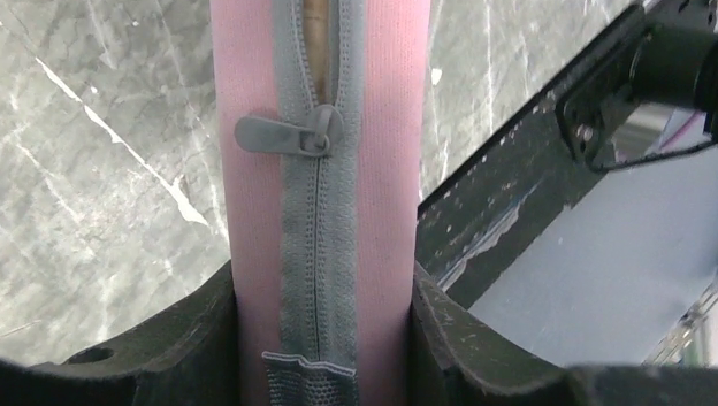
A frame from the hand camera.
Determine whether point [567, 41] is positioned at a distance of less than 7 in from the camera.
no
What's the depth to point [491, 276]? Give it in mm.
433 mm
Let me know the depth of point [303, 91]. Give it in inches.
3.4 in
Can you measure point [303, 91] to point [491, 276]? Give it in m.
0.377 m
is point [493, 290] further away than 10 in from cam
yes
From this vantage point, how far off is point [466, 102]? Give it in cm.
35.3 cm
